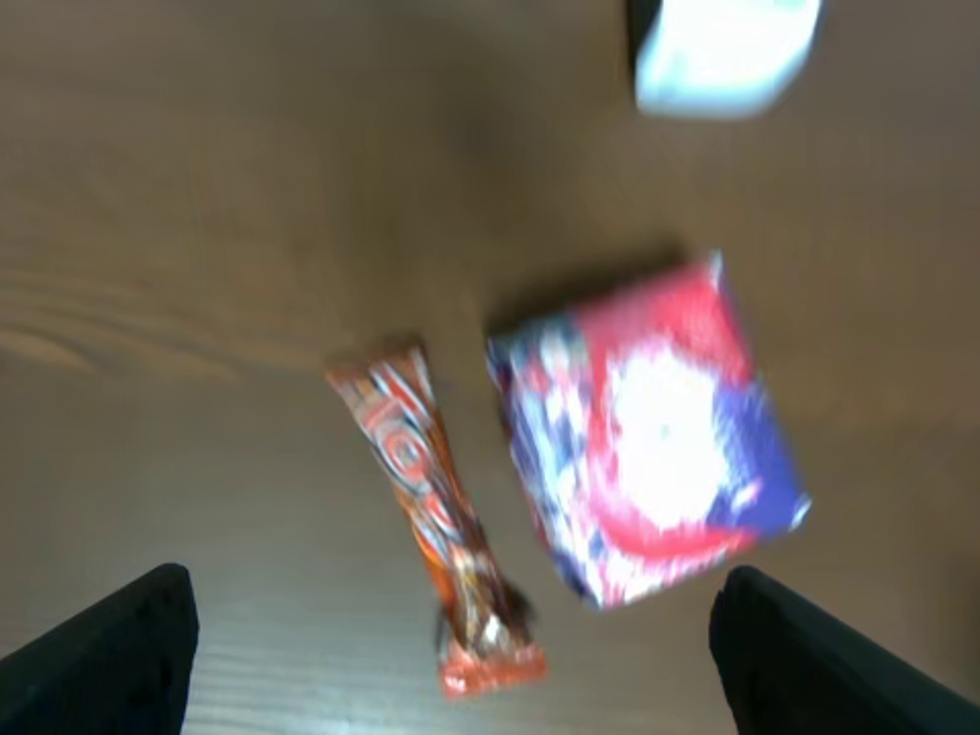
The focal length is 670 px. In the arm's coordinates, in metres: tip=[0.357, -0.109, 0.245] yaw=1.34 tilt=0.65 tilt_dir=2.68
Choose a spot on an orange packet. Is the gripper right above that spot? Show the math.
Orange packet: pixel (491, 654)
Going straight down, the gripper lands at: (365, 520)
Error right in the picture: about 0.059 m
Error up in the picture: about -0.060 m
Picture right, in the arm's axes = (cos(yaw), sin(yaw)) = (cos(1.34), sin(1.34)) = (0.229, 0.973)
Picture up, in the arm's axes = (-sin(yaw), cos(yaw)) = (-0.973, 0.229)
Move = error right * picture right + error up * picture up = 0.059 * (0.229, 0.973) + (-0.060) * (-0.973, 0.229) = (0.072, 0.044) m
New position = tip + move = (0.357, -0.109) + (0.072, 0.044) = (0.429, -0.065) m
Distance to move = sqrt(0.072^2 + 0.044^2) = 0.084 m
Lined up (within 0.02 m)? 0.084 >= 0.02, so no
